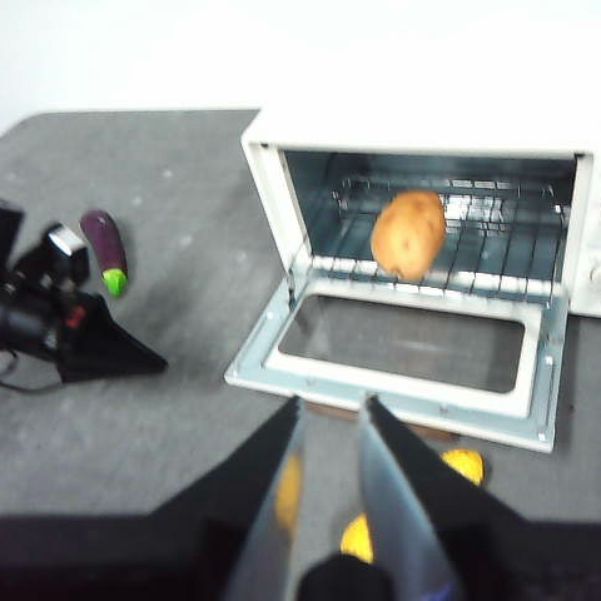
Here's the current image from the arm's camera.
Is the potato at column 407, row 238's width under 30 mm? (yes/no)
no
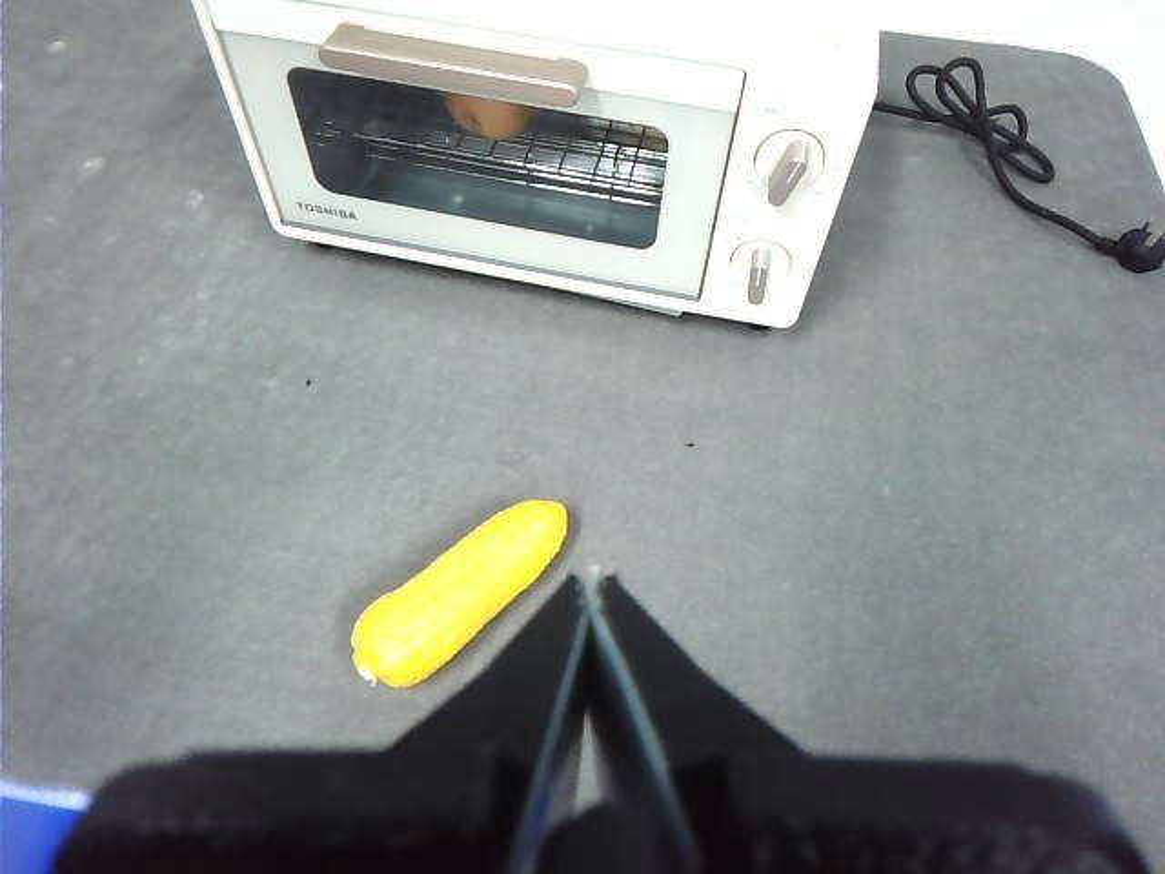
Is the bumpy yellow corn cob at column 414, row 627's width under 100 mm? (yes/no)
yes
